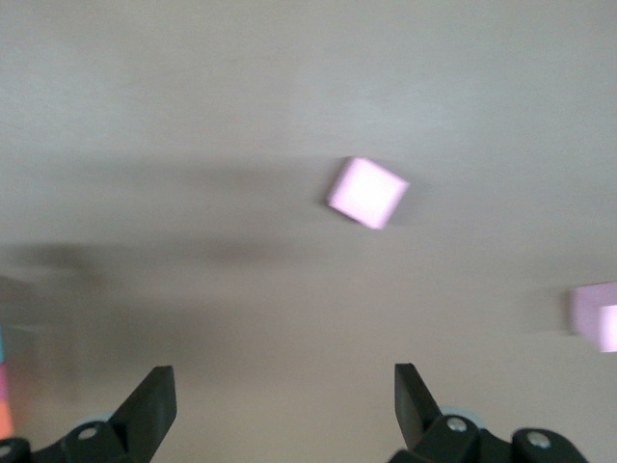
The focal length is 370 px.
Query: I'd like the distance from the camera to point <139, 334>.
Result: The camera is 51.7 centimetres from point <139, 334>.
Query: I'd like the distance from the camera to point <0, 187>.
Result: The camera is 47.2 centimetres from point <0, 187>.
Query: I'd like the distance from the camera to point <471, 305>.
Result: The camera is 50.2 centimetres from point <471, 305>.
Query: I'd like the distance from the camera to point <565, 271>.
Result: The camera is 49.0 centimetres from point <565, 271>.
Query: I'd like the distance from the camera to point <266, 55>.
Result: The camera is 43.2 centimetres from point <266, 55>.
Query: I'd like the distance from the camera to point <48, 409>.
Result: The camera is 54.7 centimetres from point <48, 409>.
